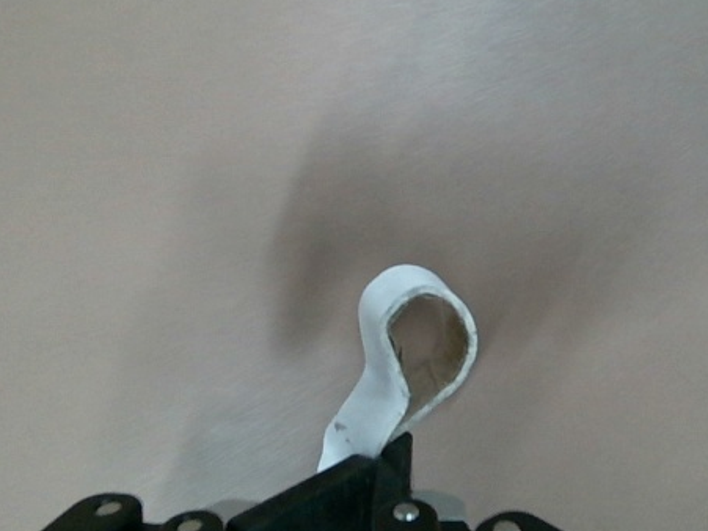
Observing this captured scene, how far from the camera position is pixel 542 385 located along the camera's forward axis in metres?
0.177

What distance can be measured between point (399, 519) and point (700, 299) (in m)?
0.110

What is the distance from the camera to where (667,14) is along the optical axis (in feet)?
0.492

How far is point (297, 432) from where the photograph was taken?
19.1 centimetres

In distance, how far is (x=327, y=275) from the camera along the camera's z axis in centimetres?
17.9

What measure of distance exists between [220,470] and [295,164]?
0.324 feet

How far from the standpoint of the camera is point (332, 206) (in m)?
0.174

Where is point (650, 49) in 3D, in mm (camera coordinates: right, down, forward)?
(79, -58, 153)

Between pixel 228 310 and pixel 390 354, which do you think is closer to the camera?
pixel 390 354

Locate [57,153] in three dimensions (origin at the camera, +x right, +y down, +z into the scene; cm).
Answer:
(-8.5, -3.3, 18.3)

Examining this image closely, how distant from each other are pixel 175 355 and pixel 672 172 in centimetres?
15.4

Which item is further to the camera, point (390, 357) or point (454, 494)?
point (454, 494)

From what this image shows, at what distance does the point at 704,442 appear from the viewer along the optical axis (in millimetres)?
173

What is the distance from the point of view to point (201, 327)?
18.8 centimetres

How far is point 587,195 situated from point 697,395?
6.9cm

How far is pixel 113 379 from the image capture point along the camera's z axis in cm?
19.6

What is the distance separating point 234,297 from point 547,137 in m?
0.101

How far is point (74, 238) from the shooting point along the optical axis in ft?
0.615

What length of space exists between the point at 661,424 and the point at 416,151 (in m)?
0.109

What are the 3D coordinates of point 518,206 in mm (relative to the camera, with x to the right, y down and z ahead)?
(46, -17, 167)
